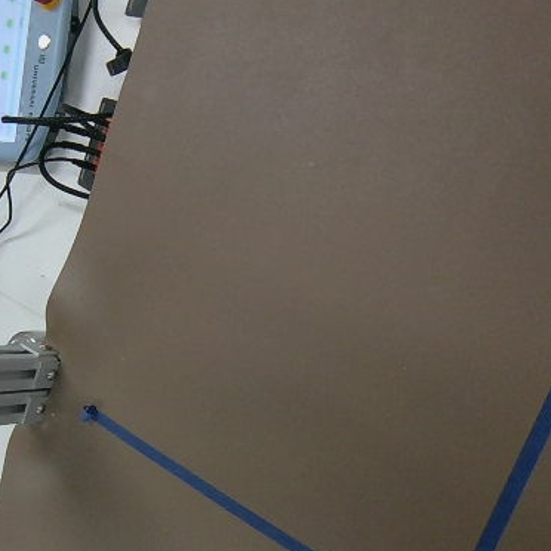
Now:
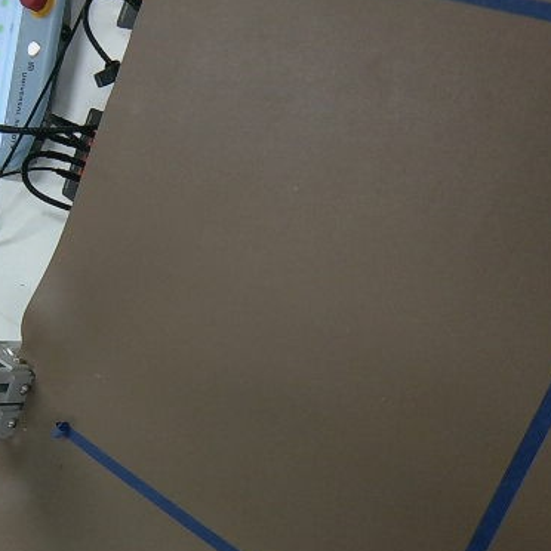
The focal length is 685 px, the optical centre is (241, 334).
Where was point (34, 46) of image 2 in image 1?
[45, 39]
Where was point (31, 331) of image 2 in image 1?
[55, 318]
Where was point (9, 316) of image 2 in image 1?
[31, 307]
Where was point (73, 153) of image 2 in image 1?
[87, 142]
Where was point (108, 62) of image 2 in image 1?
[120, 51]
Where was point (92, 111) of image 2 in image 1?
[104, 100]
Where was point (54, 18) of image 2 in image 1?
[63, 10]
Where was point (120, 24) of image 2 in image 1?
[129, 12]
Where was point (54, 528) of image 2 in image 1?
[85, 509]
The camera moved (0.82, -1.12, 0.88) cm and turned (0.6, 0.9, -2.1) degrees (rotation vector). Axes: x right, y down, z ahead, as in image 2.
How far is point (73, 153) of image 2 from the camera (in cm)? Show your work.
Same point in image 1: (87, 142)
Lens distortion: small
With the camera's turn undone = (87, 142) rotated by (-0.6, -0.9, 2.1) degrees = (83, 143)
Disparity in x = 83 - 73 = 10 px
Pixels from centre = 83 - 241 = -158 px
Depth = (focal length × move right - pixels from centre × move ahead) / disparity = (685 × 0.82 - (-158) × 0.88) / 10 = (561.7 - (-139.04)) / 10 = 700.74 / 10 = 70.1 cm
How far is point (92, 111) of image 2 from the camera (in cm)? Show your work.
Same point in image 1: (104, 100)
Lens distortion: small
With the camera's turn undone = (104, 100) rotated by (-0.6, -0.9, 2.1) degrees = (102, 102)
Disparity in x = 102 - 92 = 10 px
Pixels from centre = 102 - 241 = -139 px
Depth = (focal length × move right - pixels from centre × move ahead) / disparity = (685 × 0.82 - (-139) × 0.88) / 10 = (561.7 - (-122.32)) / 10 = 684.02 / 10 = 68.4 cm
